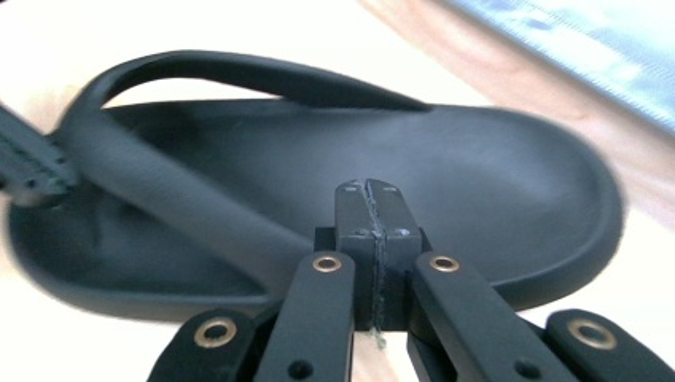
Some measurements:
Prompt: At what distance from the camera does pixel [333, 349] appear?
Response: About 5.0 cm.

Prompt: Range to pixel [77, 38]?
Response: About 27.4 cm.

Prompt: Length of the straight line joining pixel [274, 156] and pixel [314, 295]?
Response: About 12.4 cm.

